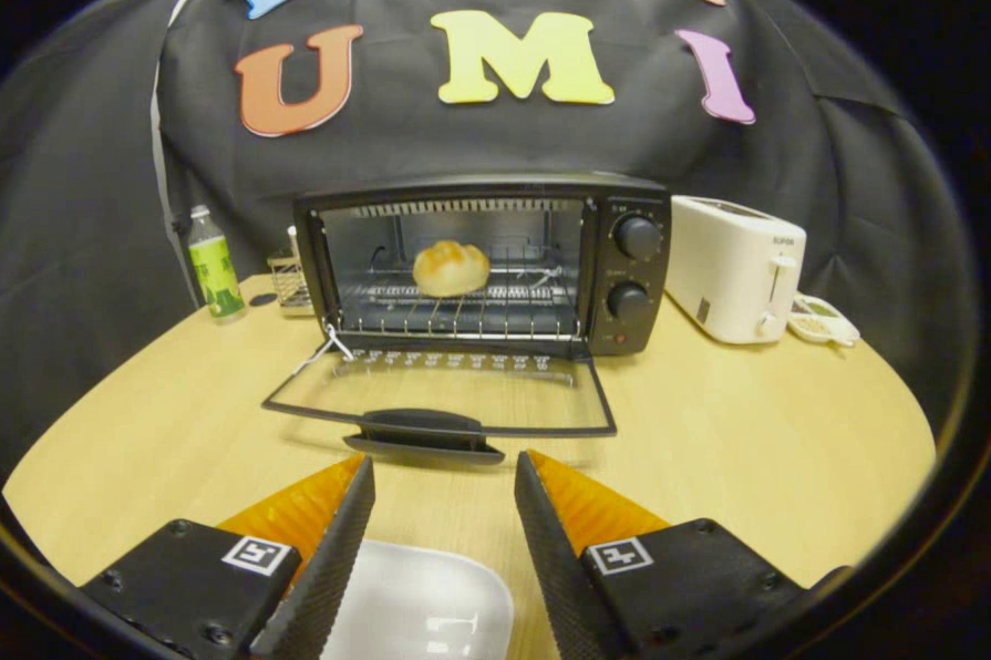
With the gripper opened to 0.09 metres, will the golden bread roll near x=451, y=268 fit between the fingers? Yes
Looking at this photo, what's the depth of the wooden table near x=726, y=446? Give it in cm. 19.9 centimetres
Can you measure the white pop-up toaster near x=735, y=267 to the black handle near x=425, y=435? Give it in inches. 13.7 inches
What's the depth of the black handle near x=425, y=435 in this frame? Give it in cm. 22.5 centimetres
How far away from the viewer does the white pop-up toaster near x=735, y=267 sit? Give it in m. 0.278 metres
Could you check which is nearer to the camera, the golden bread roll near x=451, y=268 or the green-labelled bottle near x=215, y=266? The golden bread roll
